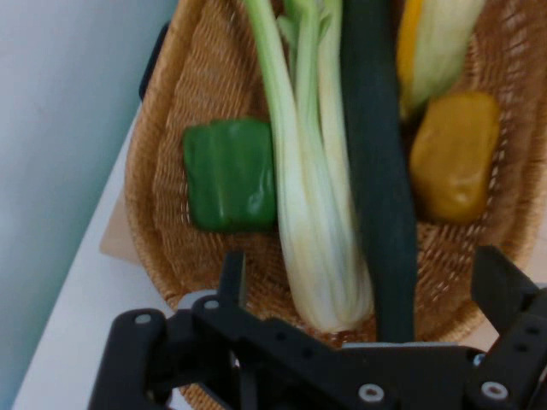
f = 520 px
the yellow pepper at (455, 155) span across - 2.0 inches
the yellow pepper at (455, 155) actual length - 3.5 inches
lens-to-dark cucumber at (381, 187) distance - 12.9 inches
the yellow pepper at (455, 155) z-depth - 13.0 inches
